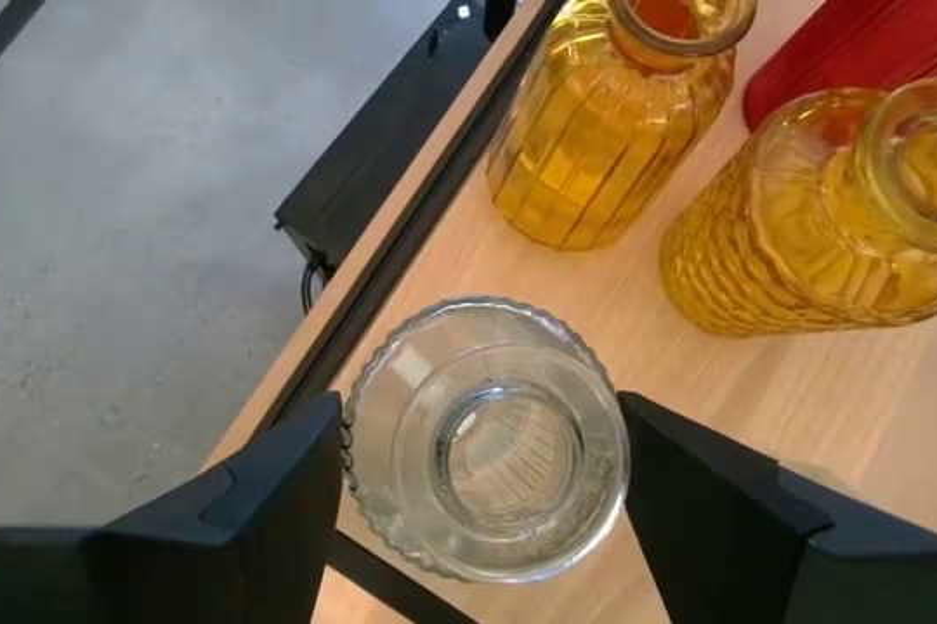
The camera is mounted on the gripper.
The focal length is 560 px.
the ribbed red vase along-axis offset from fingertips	11 centimeters.
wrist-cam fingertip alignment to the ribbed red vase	Right: 14 centimeters and up: 8 centimeters.
